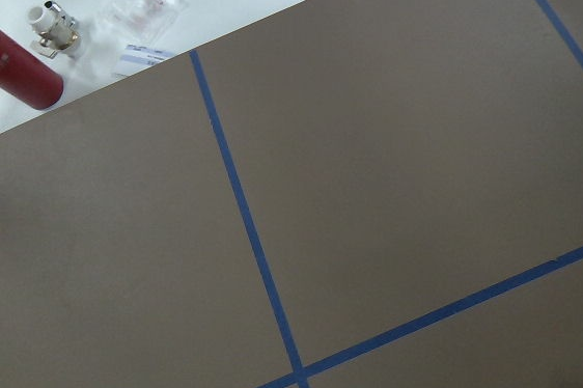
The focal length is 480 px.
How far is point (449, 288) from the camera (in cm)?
47.3
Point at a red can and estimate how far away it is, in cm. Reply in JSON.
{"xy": [26, 77], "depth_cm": 62.8}
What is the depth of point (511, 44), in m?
0.54
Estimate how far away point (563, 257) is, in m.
0.47
